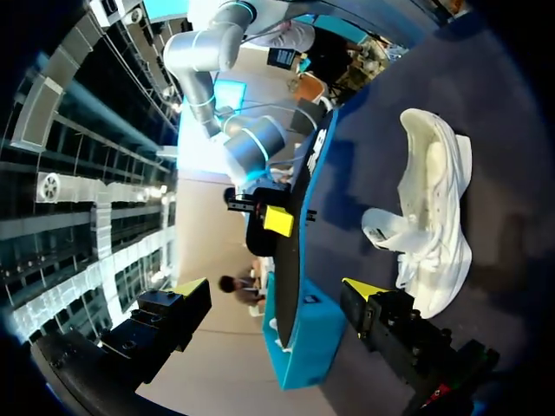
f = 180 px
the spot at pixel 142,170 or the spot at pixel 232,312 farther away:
the spot at pixel 142,170
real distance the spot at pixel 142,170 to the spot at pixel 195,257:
4.37 m
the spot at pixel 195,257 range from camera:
2.37 m
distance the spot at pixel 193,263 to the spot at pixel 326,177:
2.39 m
